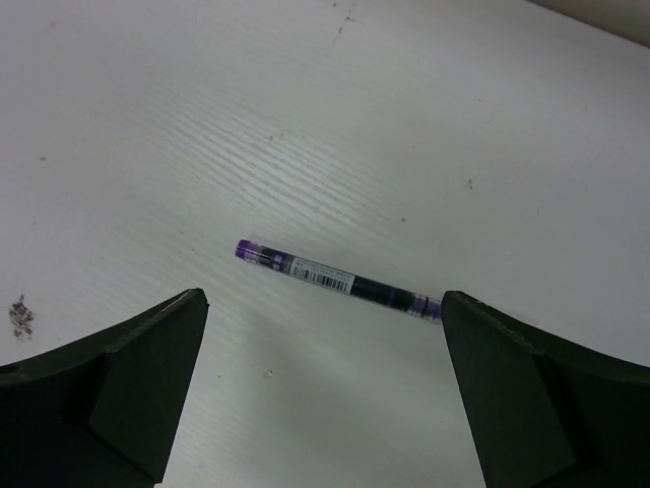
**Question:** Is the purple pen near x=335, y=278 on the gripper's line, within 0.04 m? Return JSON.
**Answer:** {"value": true}

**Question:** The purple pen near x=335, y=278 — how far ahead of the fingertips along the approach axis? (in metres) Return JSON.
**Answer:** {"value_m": 0.029}

